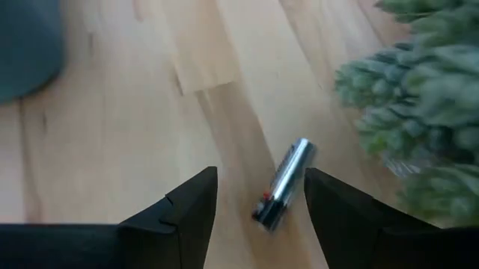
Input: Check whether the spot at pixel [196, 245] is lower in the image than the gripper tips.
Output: Yes.
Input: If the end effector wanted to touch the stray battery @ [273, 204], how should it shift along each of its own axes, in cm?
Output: Right 0.6 cm, down 2.0 cm, forward 0.9 cm.
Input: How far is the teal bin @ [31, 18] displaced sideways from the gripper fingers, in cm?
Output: Left 11.4 cm.
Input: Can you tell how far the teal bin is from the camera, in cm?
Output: 11.8 cm.
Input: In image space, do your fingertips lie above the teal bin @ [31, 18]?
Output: No.
